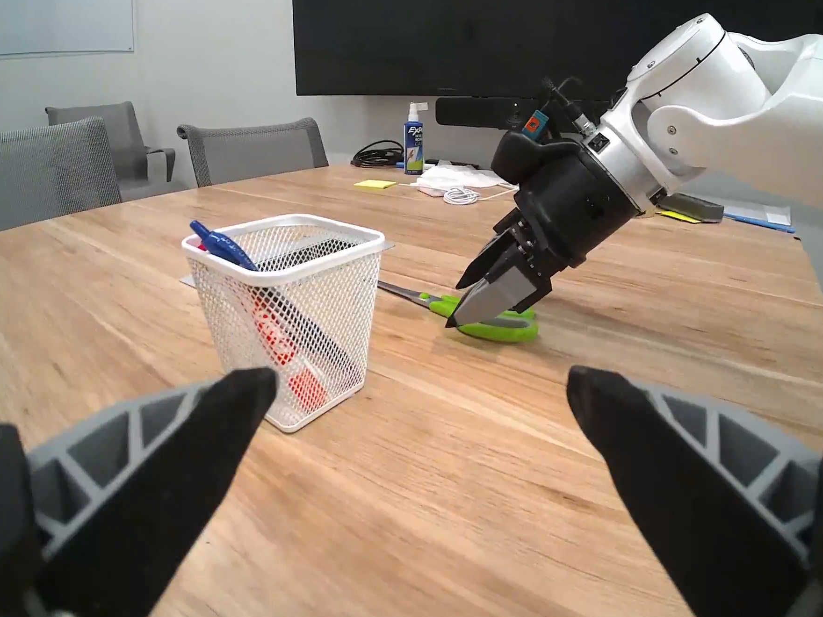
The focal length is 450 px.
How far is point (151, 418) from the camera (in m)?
0.07
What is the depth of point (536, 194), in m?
0.35
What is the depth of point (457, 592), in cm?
17.8
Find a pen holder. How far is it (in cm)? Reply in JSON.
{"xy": [294, 316], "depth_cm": 23.8}
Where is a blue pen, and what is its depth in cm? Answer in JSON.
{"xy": [219, 245], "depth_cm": 23.9}
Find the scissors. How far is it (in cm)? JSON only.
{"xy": [510, 326], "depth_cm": 37.7}
